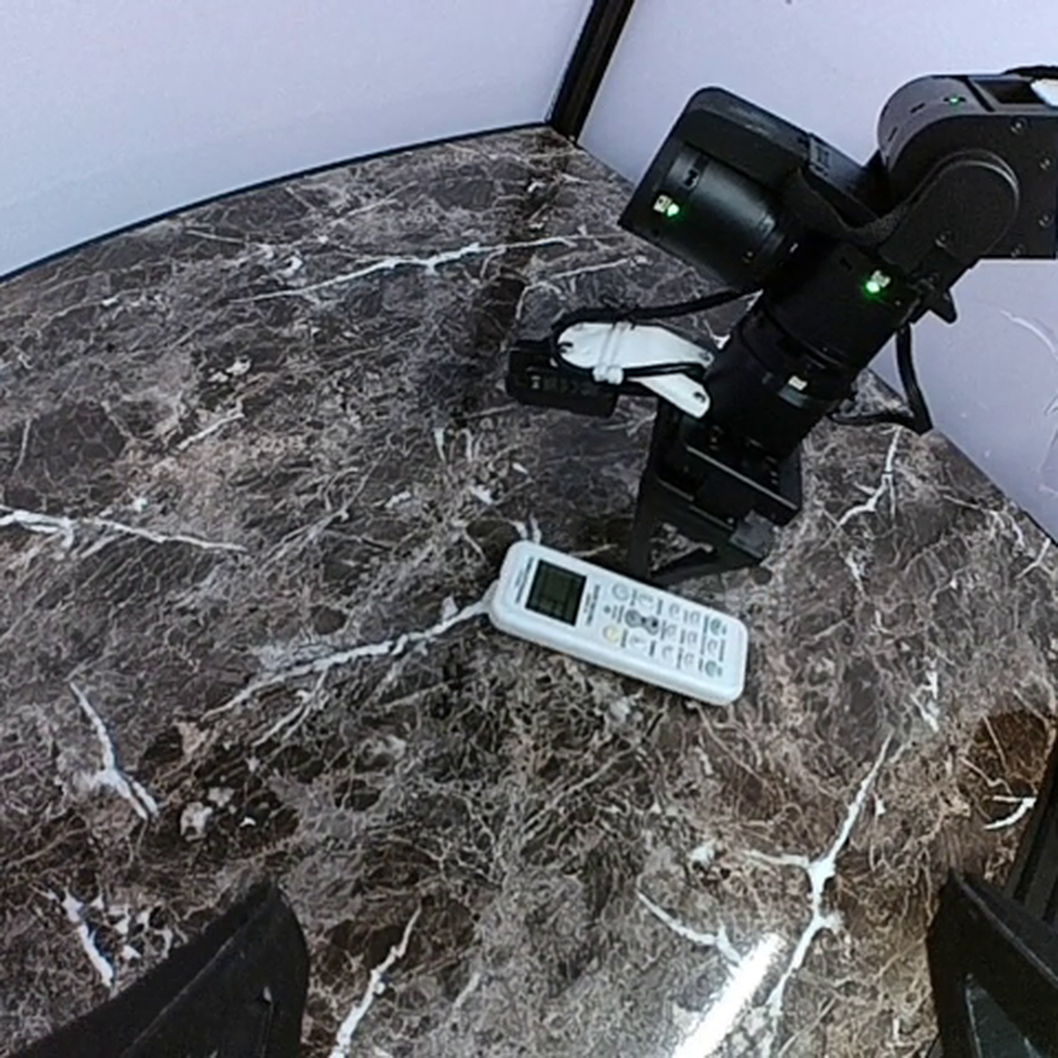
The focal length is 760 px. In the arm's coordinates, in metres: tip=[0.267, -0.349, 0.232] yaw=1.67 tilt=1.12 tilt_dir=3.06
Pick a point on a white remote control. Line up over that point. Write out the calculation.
White remote control: pixel (565, 605)
Where the gripper would land: (420, 996)
Gap right in the picture ≈ 0.049 m
Gap up in the picture ≈ 0.184 m
Picture right, in the arm's axes = (cos(yaw), sin(yaw)) = (cos(1.67), sin(1.67)) = (-0.099, 0.995)
Picture up, in the arm's axes = (-sin(yaw), cos(yaw)) = (-0.995, -0.099)
Move = gap right × picture right + gap up × picture up = 0.049 × (-0.099, 0.995) + 0.184 × (-0.995, -0.099) = (-0.188, 0.031) m
New position = tip + move = (0.267, -0.349) + (-0.188, 0.031) = (0.079, -0.318) m
Length of the move = √((-0.188)² + 0.031²) = 0.191 m
Lined up before the move (within 0.02 m)? 0.191 ≥ 0.02, so no
